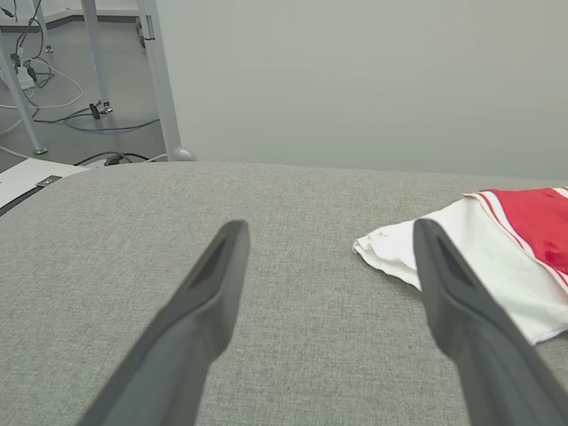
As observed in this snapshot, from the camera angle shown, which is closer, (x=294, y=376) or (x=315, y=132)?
(x=294, y=376)

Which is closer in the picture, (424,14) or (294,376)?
(294,376)

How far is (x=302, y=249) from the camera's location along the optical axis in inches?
11.58

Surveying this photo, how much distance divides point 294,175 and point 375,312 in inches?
7.55

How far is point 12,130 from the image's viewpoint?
1403mm

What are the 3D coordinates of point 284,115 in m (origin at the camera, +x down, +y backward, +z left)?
(-0.153, -0.637, -0.001)

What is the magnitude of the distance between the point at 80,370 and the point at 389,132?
51.6 cm

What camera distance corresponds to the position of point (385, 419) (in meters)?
0.193

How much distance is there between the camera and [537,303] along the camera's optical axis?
8.90 inches

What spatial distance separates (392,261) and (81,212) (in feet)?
0.871

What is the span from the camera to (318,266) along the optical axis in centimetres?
27.8

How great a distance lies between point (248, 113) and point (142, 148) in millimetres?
740

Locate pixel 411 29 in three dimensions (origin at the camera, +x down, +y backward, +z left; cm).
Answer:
(-24.3, -52.7, -16.9)

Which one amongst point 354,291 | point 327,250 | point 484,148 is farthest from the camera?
point 484,148

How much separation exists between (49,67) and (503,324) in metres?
2.297

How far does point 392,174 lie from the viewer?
0.401m

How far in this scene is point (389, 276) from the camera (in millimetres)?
268

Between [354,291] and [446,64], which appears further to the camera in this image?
[446,64]

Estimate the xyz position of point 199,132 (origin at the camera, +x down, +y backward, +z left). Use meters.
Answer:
(-0.134, -0.690, 0.138)

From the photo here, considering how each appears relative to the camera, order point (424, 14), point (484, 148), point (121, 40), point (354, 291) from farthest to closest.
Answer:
point (121, 40)
point (484, 148)
point (424, 14)
point (354, 291)

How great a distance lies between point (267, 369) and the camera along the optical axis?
0.715ft

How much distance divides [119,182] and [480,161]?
1.658ft

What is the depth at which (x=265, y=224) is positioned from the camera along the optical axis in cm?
32.2
